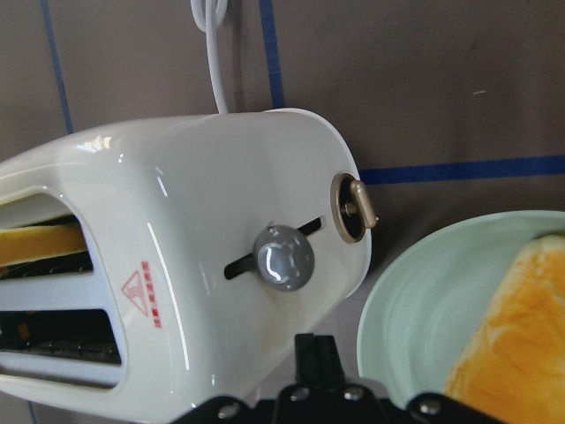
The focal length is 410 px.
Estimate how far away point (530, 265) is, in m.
0.20
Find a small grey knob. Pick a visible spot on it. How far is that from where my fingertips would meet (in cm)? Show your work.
Where the fingertips would meet: at (314, 360), depth ≈ 16.0 cm
Small grey knob: at (282, 258), depth ≈ 14.3 cm
Ahead = object depth − fingertip depth = 14.3 − 16.0 = -1.7 cm
Right of the fingertips ≈ -1.2 cm
Down from the fingertips ≈ -4.2 cm
Distance = √(ahead² + right² + down²) = √((-1.7)² + (-1.2)² + (-4.2)²) = 4.7 cm
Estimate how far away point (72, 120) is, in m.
0.40
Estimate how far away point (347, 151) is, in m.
0.24
